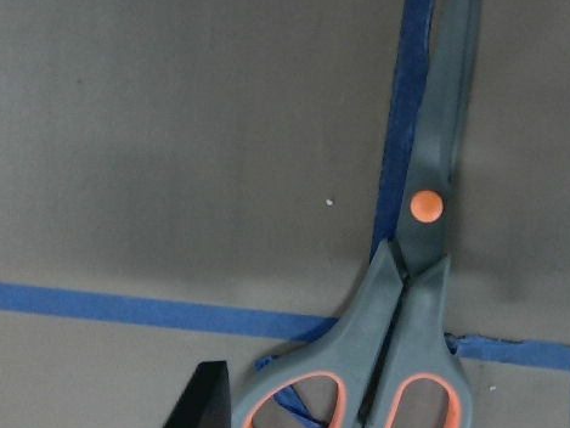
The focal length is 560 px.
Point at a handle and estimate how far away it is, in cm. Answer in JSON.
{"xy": [418, 355], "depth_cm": 19.0}
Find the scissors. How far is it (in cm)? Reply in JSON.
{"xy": [387, 345], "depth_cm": 19.2}
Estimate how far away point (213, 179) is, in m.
0.18
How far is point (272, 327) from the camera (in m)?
0.19
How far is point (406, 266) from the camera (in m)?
0.19
